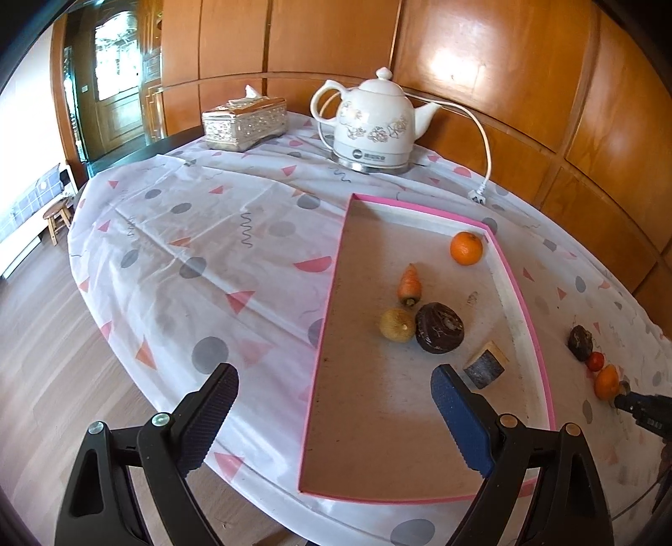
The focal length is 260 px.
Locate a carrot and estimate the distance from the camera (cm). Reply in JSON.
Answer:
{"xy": [408, 284], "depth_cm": 22.0}

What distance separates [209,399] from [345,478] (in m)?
0.11

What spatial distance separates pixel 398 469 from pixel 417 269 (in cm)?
19.4

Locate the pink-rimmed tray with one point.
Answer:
(330, 320)

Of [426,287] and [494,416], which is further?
[426,287]

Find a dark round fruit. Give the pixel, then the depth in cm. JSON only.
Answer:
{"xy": [439, 328], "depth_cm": 18.6}

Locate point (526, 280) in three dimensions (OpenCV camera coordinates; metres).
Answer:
(0.266, -0.017, 0.285)

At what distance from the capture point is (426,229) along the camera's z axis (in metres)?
0.31

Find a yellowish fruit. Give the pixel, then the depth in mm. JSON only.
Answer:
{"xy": [397, 324], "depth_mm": 188}

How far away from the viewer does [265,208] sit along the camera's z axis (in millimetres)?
316

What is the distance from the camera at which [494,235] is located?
0.33 m

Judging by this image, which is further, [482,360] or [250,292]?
[250,292]

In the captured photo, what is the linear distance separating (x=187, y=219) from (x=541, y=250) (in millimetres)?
538

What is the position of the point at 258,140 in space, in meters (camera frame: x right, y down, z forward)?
(-0.169, -0.337, 0.486)

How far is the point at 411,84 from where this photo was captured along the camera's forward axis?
0.40m

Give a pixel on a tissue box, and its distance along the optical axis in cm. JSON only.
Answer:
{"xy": [245, 122], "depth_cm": 42.8}

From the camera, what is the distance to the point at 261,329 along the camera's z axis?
0.20 meters

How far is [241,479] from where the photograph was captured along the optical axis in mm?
137

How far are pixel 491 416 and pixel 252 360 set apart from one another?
161 mm

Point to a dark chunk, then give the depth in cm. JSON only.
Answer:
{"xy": [485, 363], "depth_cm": 16.3}

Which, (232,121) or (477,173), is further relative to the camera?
(477,173)

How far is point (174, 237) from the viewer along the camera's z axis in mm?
266

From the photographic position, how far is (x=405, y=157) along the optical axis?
1.397ft
